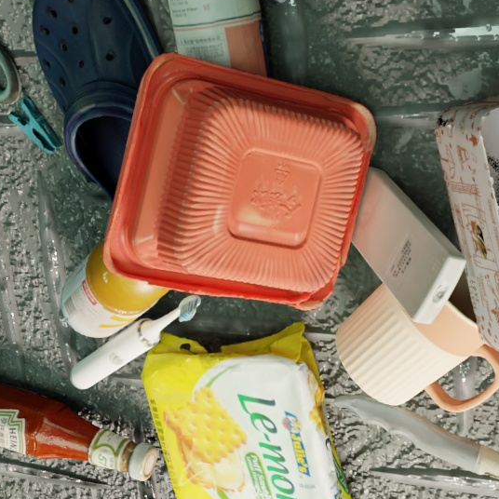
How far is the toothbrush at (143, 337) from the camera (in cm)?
75.2
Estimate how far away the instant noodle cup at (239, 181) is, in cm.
59.8
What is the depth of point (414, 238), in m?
0.610
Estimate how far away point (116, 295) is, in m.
0.671
